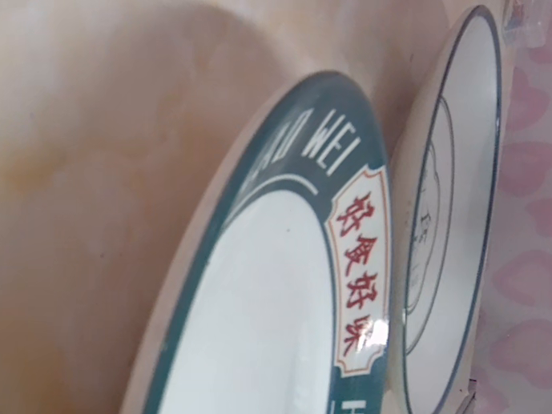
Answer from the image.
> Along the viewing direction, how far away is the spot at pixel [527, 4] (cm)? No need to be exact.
Approximately 54 cm
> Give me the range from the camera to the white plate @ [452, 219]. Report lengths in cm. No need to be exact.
Approximately 40 cm
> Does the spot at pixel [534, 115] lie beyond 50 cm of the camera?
Yes
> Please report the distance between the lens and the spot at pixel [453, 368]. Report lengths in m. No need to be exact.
Approximately 0.38 m
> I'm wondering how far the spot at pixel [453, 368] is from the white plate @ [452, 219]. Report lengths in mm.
Approximately 88 mm
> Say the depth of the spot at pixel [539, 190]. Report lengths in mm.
Approximately 695 mm
